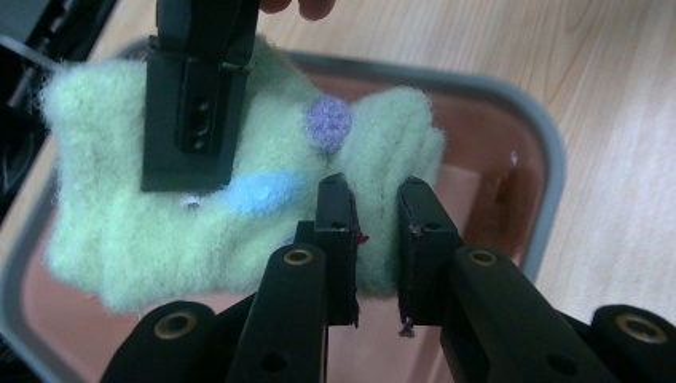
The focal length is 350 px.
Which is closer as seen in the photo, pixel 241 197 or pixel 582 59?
pixel 241 197

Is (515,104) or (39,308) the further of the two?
(39,308)

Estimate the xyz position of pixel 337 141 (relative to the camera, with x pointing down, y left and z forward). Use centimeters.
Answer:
(-1.4, 0.0, 9.5)

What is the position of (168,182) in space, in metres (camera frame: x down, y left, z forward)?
(-0.002, 0.041, 0.083)

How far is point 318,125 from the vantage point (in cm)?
9.3

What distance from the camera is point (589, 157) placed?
0.189 metres

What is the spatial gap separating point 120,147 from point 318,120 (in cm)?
4.9

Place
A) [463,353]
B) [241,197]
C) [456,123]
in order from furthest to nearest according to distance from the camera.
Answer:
[456,123] > [241,197] > [463,353]

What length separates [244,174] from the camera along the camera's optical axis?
0.304 ft

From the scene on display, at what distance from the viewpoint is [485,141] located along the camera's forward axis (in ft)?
0.531

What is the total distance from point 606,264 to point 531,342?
164 mm

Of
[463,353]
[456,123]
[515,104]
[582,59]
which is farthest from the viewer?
[582,59]

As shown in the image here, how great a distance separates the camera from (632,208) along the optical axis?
0.176m

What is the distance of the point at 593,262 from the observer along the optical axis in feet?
0.575

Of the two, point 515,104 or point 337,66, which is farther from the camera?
point 337,66

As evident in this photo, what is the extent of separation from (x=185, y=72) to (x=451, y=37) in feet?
0.715

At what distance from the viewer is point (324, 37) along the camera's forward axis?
28.2 cm

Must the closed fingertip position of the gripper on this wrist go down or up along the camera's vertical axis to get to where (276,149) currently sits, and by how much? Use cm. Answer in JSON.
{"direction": "up", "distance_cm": 1.9}

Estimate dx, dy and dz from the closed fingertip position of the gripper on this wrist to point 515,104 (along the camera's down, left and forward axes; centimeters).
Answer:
(-3.9, -5.4, 1.0)

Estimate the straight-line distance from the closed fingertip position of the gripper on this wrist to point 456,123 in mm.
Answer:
73

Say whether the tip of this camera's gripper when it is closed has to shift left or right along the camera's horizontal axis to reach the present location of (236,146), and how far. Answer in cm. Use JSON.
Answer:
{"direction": "left", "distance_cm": 3.6}

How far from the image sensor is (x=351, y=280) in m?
0.078

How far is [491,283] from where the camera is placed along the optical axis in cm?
6.3

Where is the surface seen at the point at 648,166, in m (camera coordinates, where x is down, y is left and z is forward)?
(-0.013, -0.161, 0.178)

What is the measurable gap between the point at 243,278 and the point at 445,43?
0.717 feet

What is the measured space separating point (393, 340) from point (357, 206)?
0.132 m

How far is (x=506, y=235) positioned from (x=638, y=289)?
63 millimetres
